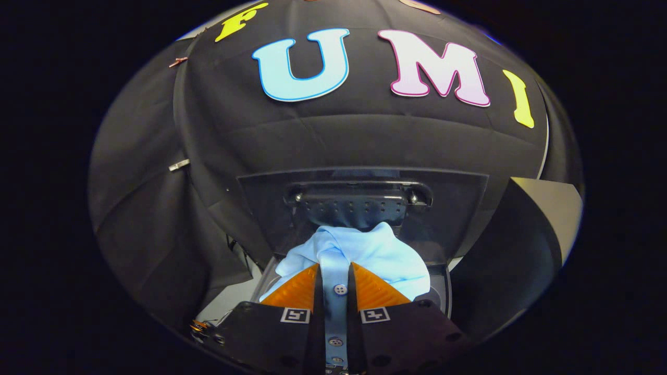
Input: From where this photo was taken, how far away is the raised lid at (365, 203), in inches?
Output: 8.3
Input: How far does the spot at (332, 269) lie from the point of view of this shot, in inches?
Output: 4.8
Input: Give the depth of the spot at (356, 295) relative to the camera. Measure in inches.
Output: 3.5
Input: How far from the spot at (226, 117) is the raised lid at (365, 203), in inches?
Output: 24.4
